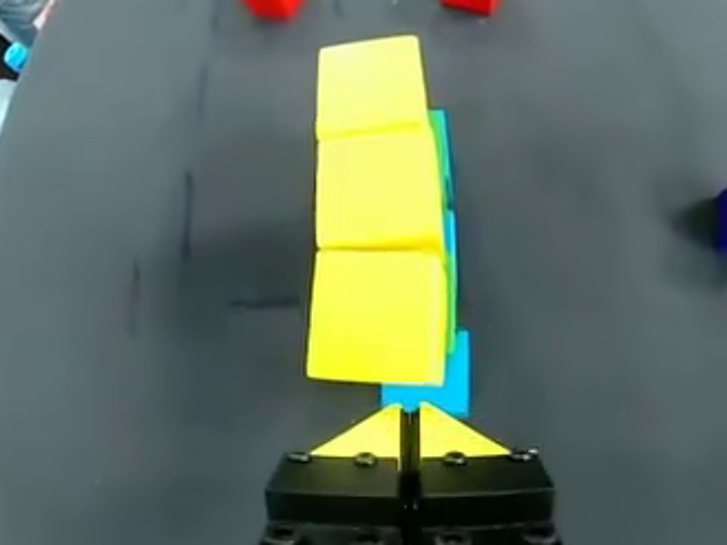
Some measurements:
Could you tell me whether the yellow cube at pixel (x=378, y=301) would fit into a gap 20 mm wide? True or false?
False.

